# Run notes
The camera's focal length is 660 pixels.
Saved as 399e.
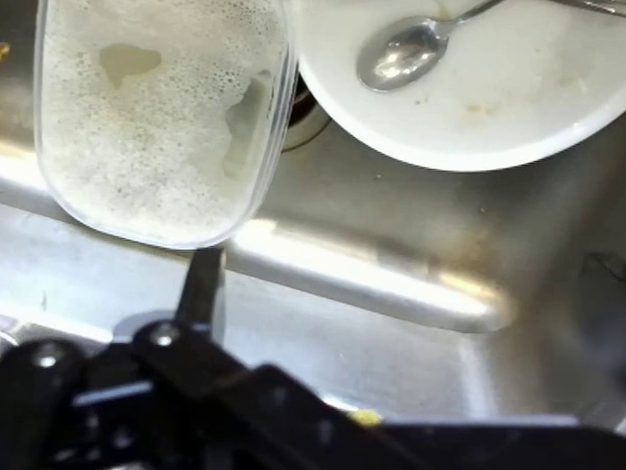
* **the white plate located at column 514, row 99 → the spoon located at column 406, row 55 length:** 7 cm
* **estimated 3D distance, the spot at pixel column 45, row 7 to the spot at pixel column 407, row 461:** 36 cm
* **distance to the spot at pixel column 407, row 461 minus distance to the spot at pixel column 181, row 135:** -32 cm
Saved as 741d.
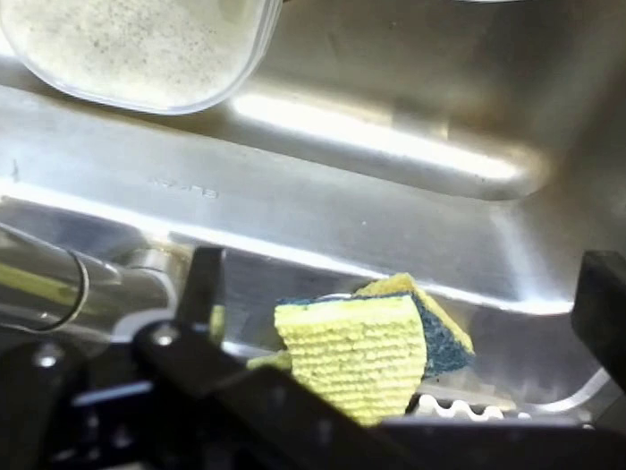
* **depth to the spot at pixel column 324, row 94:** 41 cm
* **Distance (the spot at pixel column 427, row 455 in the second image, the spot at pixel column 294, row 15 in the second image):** 35 cm
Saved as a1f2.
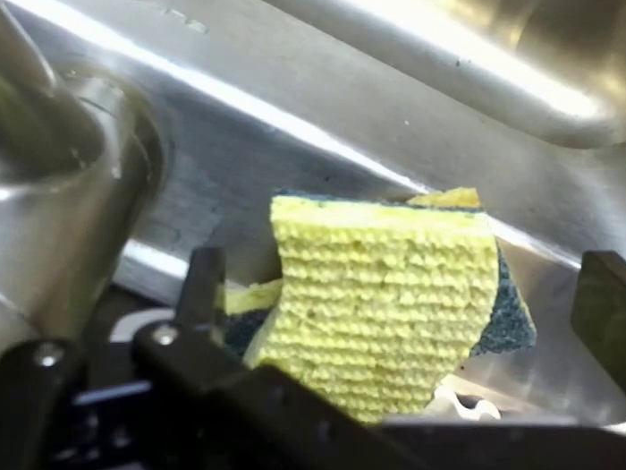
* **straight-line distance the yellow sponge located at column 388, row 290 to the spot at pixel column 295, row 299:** 3 cm
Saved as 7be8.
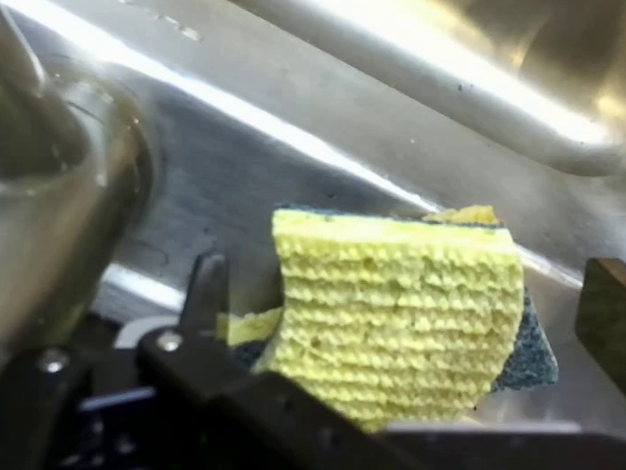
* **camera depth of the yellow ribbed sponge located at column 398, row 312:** 19 cm
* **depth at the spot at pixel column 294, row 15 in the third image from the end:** 40 cm
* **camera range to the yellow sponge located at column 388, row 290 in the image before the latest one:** 21 cm
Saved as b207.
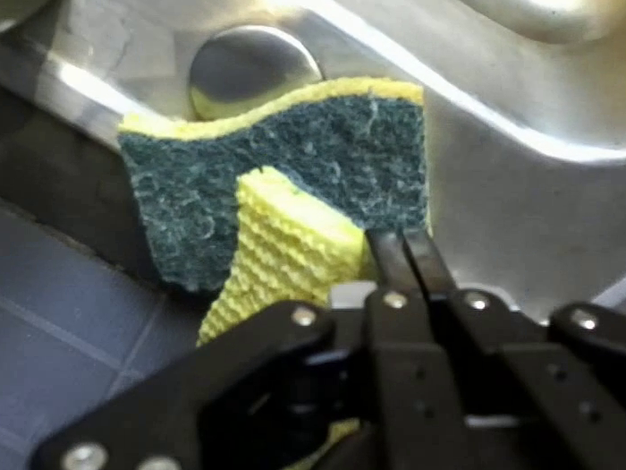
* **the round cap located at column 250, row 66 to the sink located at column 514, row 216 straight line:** 11 cm
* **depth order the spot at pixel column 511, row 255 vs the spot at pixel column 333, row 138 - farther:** the spot at pixel column 511, row 255
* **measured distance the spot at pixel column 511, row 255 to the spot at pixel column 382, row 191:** 7 cm
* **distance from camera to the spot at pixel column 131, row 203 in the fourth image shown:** 19 cm
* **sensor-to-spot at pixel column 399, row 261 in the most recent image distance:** 15 cm
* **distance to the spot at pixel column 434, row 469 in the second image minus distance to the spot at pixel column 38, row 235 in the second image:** -25 cm
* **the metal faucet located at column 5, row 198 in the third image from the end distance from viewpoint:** 15 cm
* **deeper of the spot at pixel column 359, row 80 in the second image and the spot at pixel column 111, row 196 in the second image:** the spot at pixel column 359, row 80 in the second image
